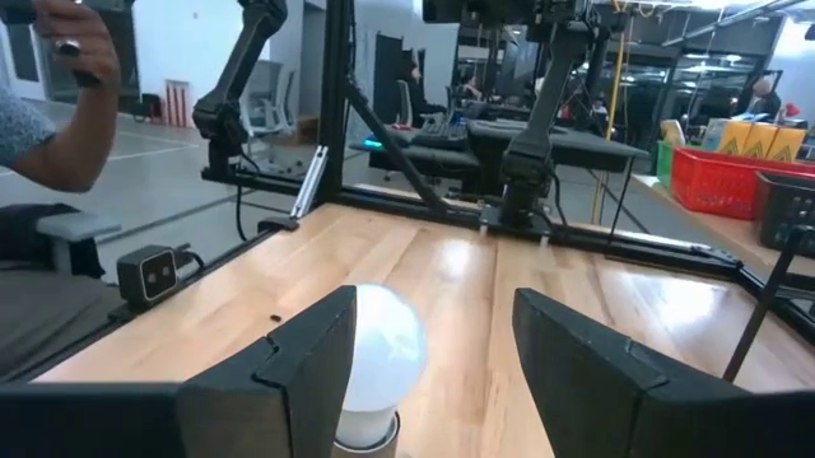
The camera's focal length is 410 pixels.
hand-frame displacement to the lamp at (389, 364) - 17 mm to the left, 55 mm down, 44 mm forward.
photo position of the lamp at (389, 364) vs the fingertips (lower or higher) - Lower.
